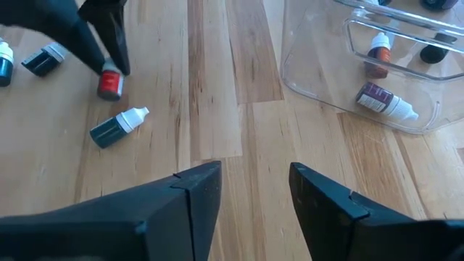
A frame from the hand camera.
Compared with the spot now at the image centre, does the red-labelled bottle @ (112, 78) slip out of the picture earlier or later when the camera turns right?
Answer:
Earlier
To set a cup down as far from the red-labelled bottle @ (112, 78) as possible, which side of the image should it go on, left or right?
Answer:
Right
